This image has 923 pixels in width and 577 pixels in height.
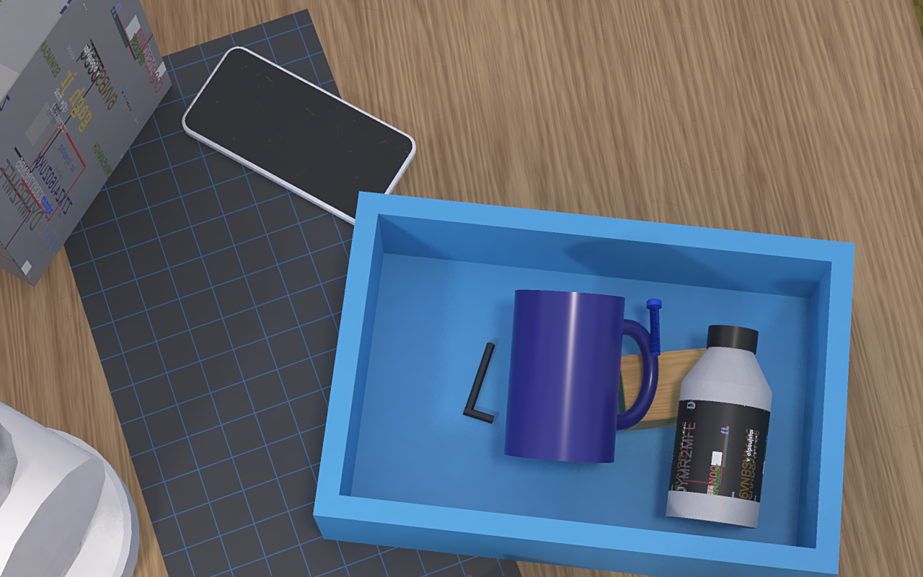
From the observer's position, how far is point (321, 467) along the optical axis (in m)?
1.047

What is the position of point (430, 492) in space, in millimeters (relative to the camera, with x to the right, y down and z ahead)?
(-19, 125, 1115)

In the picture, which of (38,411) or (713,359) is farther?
(38,411)

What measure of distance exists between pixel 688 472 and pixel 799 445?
0.340 ft

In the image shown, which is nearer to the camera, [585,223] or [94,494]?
[94,494]

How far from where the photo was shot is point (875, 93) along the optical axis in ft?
3.936

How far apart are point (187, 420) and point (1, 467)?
247 mm

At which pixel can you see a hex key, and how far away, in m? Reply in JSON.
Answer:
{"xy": [477, 387], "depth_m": 1.131}

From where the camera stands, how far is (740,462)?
1.049 metres

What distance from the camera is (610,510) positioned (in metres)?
1.111

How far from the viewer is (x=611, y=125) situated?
1194 mm

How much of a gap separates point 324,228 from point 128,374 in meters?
0.155

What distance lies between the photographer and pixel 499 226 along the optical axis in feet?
3.585

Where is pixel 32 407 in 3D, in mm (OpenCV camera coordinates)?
(-270, 74, 1138)

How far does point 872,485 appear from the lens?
1118mm

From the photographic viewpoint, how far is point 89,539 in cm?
107.6

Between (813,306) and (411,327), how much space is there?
0.830 feet

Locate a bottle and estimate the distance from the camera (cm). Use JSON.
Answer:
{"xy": [721, 433], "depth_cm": 105.0}

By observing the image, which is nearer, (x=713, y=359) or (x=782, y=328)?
(x=713, y=359)
